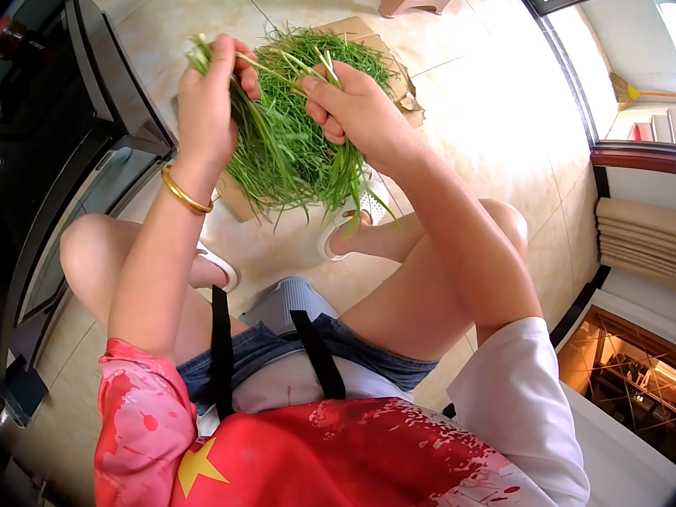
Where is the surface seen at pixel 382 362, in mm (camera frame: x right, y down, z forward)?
(67, 166, 382)

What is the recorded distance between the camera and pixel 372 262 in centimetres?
79.1

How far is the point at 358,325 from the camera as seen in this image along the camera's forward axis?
1.376 ft

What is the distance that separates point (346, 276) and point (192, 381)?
1.767 feet

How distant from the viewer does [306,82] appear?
0.206 metres

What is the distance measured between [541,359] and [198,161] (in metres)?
0.358

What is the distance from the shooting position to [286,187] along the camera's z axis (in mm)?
667

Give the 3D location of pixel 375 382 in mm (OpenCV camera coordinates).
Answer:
(54, 189, 358)

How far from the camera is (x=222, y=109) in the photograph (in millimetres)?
189

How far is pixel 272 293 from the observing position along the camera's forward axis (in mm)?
713

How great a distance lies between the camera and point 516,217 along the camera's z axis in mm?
281

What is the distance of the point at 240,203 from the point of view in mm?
653

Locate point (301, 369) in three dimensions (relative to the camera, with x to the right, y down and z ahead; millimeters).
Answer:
(-51, 159, 342)

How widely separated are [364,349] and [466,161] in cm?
69.3

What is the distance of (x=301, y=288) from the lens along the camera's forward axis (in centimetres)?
70.5

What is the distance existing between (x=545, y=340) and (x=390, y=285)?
24.4cm

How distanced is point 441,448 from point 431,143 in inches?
30.86

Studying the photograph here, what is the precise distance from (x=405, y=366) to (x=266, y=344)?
0.219 metres
